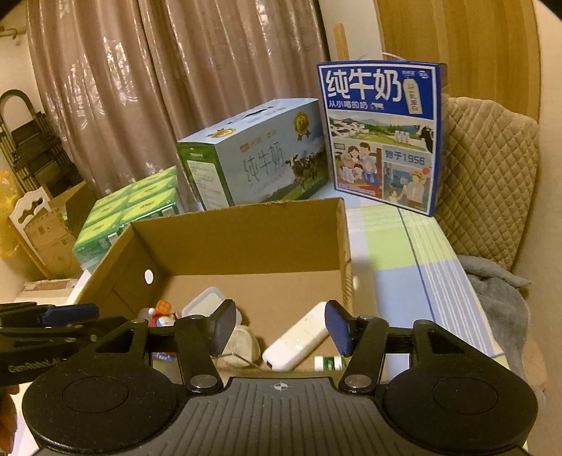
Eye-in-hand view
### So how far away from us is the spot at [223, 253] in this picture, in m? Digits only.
0.395

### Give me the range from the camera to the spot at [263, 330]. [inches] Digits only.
13.3

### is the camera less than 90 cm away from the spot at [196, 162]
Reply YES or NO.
YES.

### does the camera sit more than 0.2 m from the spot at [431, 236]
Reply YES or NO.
YES.

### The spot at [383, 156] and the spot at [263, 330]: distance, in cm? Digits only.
35.8

